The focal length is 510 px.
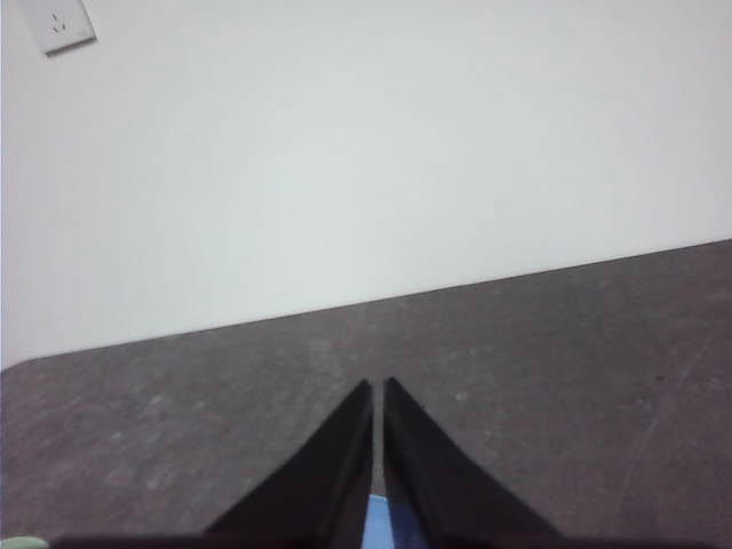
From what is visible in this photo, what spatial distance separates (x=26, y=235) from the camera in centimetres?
83.9

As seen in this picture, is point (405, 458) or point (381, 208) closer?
point (405, 458)

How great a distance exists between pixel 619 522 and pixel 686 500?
51 mm

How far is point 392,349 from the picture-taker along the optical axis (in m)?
0.663

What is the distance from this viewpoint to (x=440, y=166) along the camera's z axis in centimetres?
71.9

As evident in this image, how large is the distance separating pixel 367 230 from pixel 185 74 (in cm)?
33.0

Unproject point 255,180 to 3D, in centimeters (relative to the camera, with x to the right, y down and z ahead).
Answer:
(-17.6, -13.7, 75.9)

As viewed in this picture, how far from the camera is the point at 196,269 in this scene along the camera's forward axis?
0.829 meters

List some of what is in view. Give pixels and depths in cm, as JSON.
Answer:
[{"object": "blue plate", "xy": [378, 525], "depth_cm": 39.2}]

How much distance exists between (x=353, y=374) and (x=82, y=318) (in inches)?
21.48

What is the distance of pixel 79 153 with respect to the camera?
77.7 cm

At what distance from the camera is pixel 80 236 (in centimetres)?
82.9

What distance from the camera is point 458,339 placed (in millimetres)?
648

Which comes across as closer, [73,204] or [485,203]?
[485,203]

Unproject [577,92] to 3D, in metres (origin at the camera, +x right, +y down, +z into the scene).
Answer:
(0.258, -0.232, 0.663)

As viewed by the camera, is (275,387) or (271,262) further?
(271,262)

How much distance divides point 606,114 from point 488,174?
0.163m

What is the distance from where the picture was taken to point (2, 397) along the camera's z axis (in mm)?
823
